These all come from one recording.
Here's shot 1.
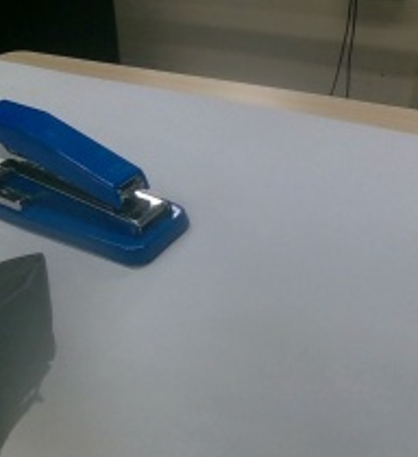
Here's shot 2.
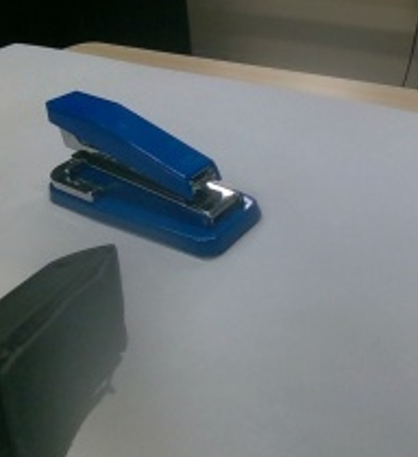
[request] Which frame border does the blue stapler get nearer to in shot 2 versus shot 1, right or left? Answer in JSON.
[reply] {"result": "right"}
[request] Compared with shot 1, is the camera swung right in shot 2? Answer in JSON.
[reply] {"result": "no"}
